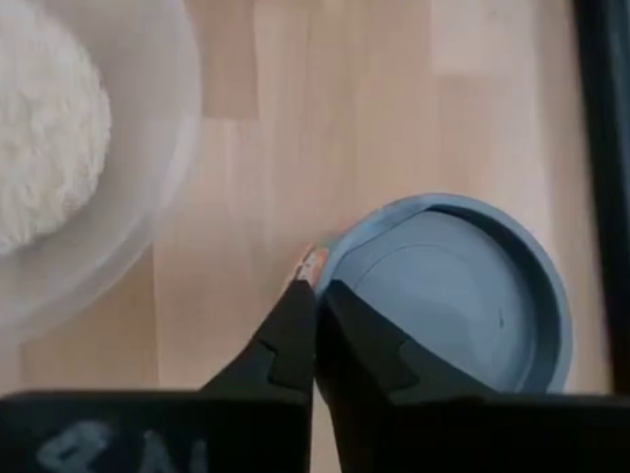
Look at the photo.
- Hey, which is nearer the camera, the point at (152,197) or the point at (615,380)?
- the point at (152,197)
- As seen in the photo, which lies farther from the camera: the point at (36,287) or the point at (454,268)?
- the point at (36,287)
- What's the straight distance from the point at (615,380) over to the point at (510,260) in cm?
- roughly 19.7cm
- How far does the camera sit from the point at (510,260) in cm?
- roughly 12.0cm
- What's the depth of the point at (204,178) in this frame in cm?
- roughly 17.8cm
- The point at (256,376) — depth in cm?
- roughly 6.3cm
